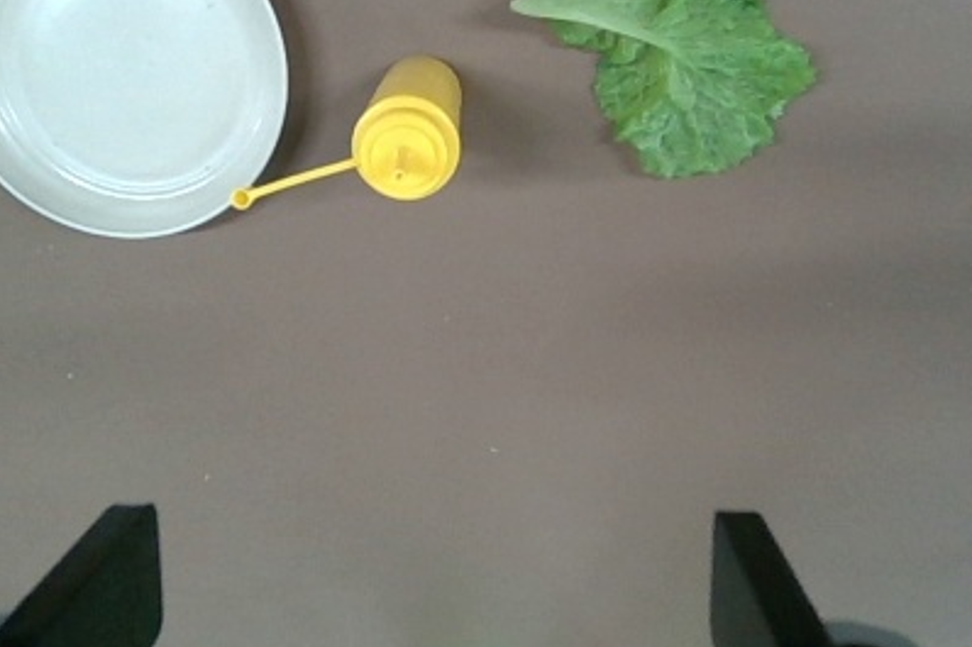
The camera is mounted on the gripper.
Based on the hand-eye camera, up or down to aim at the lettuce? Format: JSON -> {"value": "up"}
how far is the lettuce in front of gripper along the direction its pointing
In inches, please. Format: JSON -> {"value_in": 14.7}
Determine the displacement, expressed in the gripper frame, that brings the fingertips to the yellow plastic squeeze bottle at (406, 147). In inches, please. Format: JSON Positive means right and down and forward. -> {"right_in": -1.2, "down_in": -1.9, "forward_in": 10.0}
